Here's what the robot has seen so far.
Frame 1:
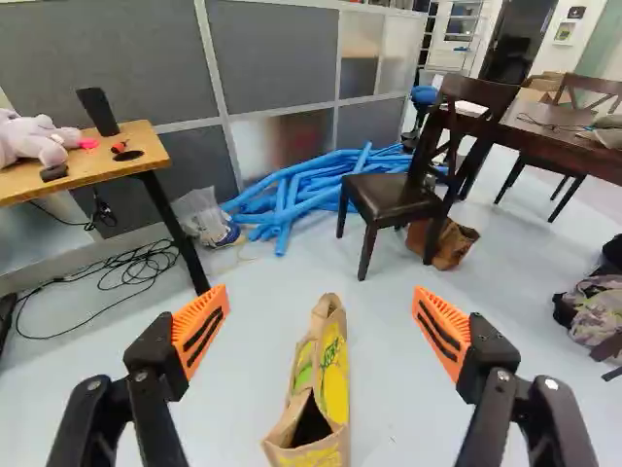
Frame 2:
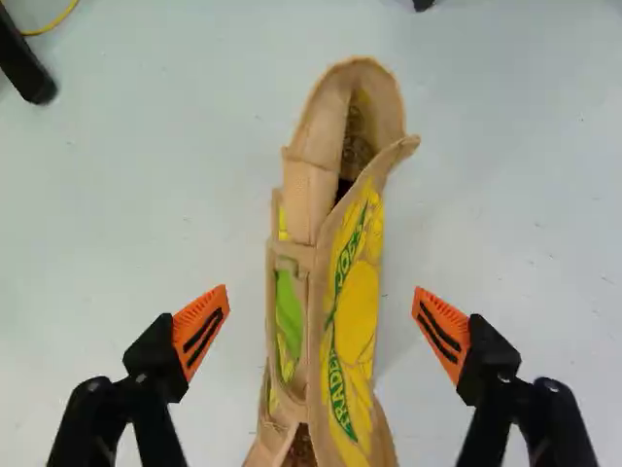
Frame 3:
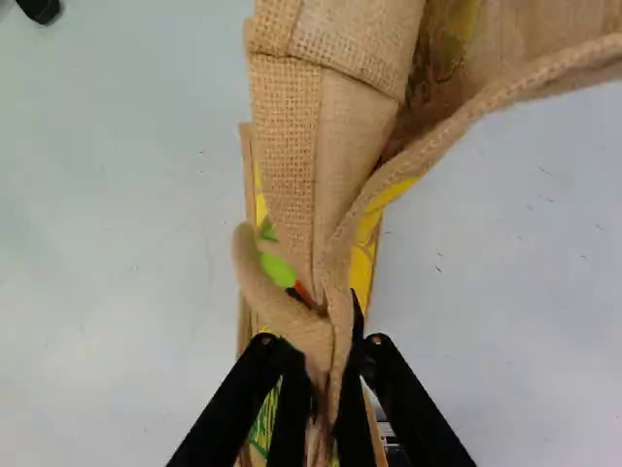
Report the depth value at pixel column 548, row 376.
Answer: about 61.5 centimetres
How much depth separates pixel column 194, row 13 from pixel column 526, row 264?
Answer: about 10.3 centimetres
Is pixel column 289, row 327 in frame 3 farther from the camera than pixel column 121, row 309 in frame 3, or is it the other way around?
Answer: pixel column 121, row 309 in frame 3
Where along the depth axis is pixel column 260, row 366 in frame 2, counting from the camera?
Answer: about 51.1 centimetres
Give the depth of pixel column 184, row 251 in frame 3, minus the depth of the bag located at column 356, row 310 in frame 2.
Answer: 18.1 centimetres
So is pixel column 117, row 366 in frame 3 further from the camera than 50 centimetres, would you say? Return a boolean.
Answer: true
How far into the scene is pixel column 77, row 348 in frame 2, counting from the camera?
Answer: about 51.7 centimetres
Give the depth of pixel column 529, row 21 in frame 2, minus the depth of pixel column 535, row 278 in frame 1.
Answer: -86.3 centimetres
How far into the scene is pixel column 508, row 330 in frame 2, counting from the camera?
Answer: about 50.6 centimetres
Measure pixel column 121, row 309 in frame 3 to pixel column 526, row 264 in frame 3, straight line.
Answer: about 101.2 centimetres
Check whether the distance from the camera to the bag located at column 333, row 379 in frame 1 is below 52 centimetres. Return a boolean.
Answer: false
